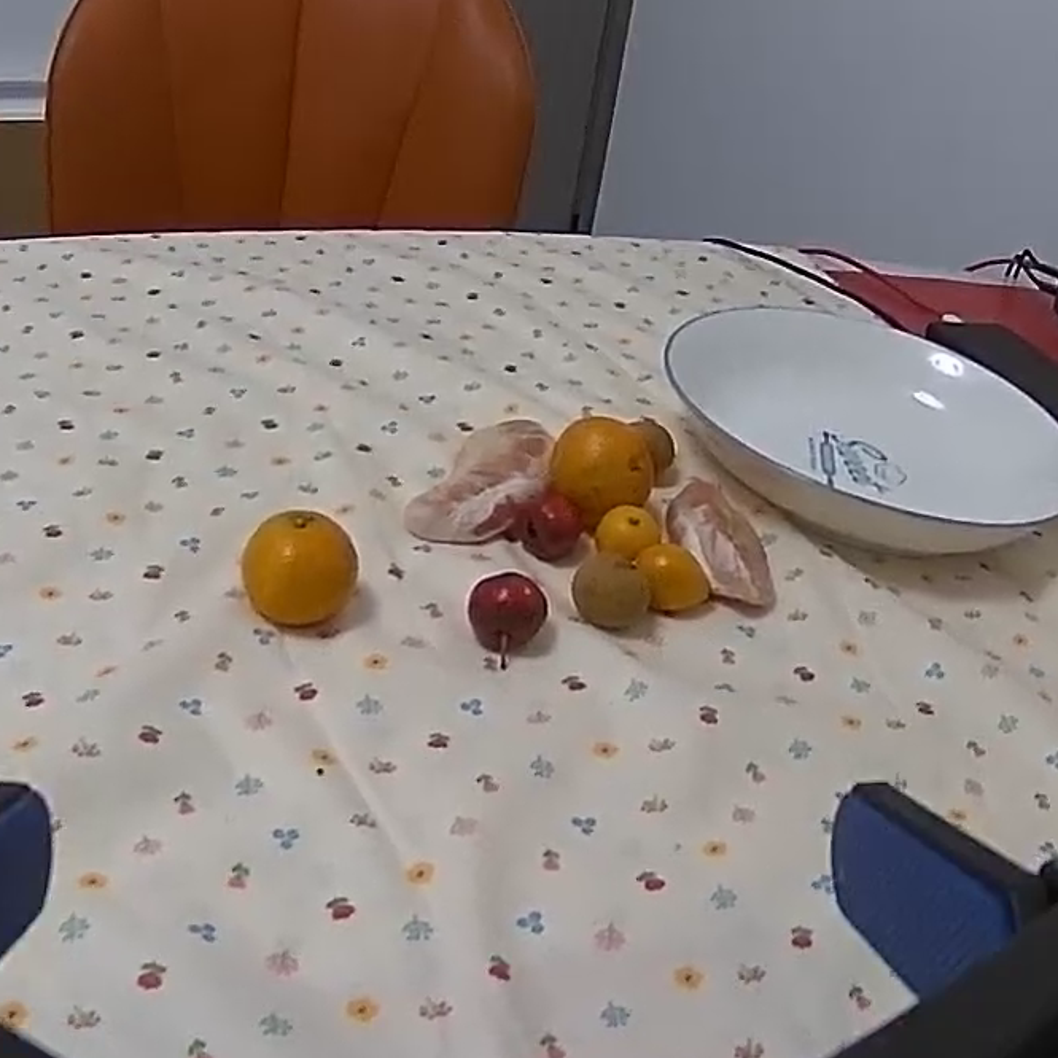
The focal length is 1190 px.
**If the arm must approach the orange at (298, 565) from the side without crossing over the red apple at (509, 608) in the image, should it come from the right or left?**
left

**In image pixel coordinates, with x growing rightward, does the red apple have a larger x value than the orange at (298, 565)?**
yes

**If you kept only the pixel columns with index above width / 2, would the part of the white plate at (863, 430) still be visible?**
yes

